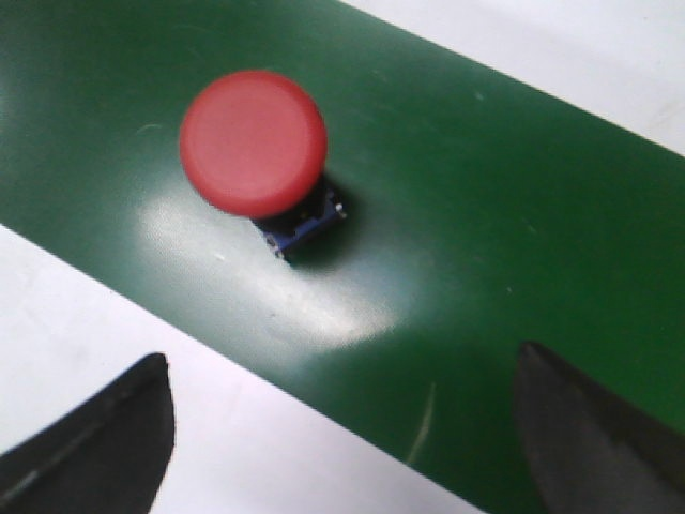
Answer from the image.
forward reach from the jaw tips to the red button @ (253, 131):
0.033m
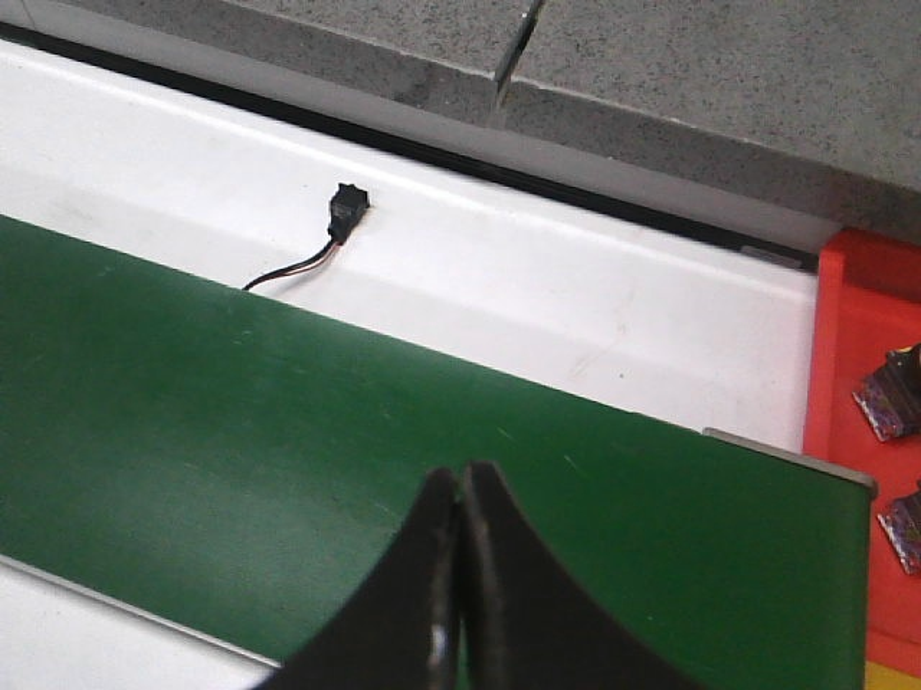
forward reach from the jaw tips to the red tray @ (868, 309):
0.311m
